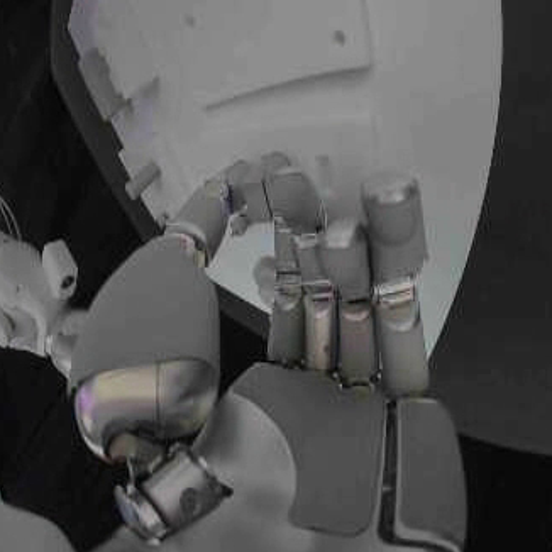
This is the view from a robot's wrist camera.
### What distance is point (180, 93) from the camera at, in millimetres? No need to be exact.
138 millimetres.

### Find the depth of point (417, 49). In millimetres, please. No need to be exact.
59 millimetres.

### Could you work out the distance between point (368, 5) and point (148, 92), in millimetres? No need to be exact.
185 millimetres.

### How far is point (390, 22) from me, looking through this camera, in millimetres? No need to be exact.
58 millimetres.

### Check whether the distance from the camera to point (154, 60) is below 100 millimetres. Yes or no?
No.

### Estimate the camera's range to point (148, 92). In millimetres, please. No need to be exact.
157 millimetres.

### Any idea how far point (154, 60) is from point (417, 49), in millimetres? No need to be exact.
171 millimetres.

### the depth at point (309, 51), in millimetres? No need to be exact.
75 millimetres.

